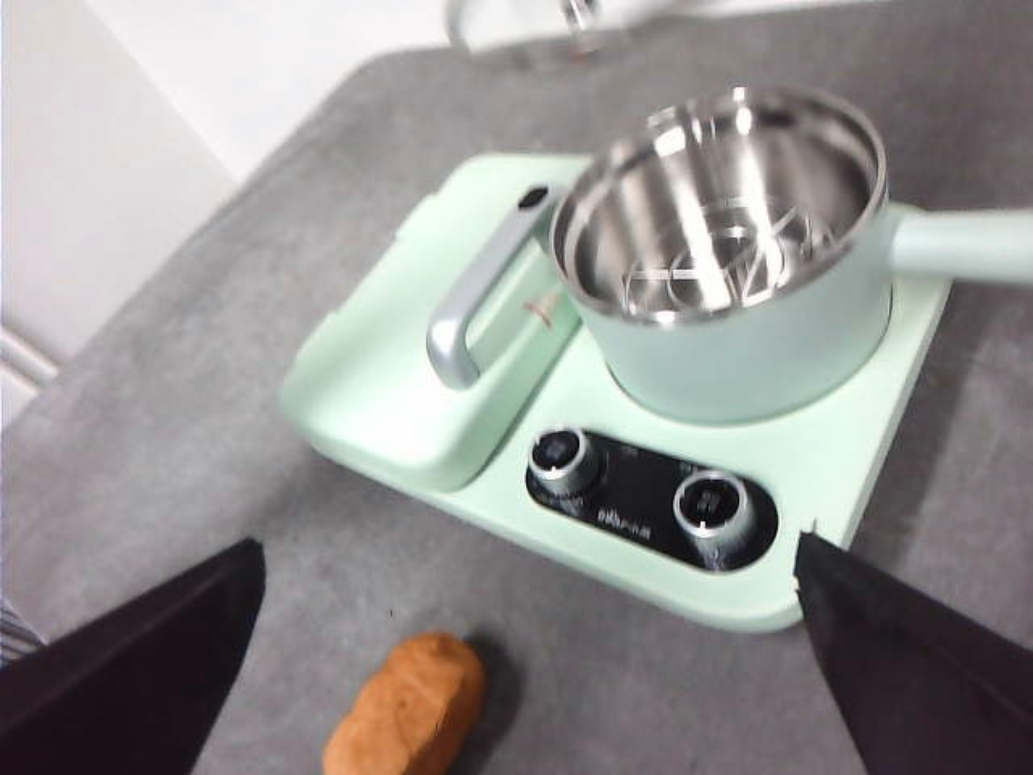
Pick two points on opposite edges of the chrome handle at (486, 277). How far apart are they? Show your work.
Actual size ≈ 12.3 cm
Edges: (441, 377), (526, 192)
Size in pixels = sqrt((526 - 441)^2 + (377 - 192)^2) = 204 px
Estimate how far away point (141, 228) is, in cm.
143.8
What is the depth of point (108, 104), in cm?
134.0
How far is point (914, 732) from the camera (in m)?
0.091
